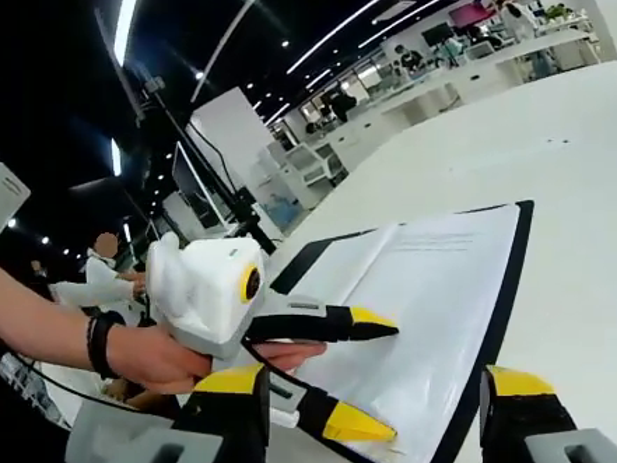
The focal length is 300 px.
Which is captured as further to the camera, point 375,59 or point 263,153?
point 375,59

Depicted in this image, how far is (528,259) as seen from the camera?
0.703 feet

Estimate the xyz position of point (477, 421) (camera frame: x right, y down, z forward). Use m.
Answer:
(0.102, 0.124, 0.138)

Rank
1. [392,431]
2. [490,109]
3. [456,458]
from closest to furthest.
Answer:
[456,458], [392,431], [490,109]

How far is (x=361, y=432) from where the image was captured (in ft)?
0.51

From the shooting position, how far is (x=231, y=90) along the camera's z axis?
4.76 meters

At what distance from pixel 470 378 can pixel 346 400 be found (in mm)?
106

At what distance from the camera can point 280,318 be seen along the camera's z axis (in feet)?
0.78

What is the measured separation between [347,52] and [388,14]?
1209 millimetres

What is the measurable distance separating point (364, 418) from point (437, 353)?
0.08 m

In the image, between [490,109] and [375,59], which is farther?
[375,59]

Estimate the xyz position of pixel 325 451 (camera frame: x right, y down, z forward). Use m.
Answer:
(0.004, 0.182, 0.198)

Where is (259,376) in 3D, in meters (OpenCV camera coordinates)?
(-0.018, 0.047, 0.088)

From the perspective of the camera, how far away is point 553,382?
119mm

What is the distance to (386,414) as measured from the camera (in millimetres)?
181

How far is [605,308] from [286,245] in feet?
2.32

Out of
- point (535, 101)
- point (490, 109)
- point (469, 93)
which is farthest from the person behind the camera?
point (469, 93)

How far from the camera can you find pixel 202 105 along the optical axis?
454.9cm

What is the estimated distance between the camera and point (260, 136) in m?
4.71

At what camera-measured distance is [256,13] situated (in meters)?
3.33

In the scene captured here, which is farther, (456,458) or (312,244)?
(312,244)

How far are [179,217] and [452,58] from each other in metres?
5.97

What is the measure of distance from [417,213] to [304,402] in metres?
0.35
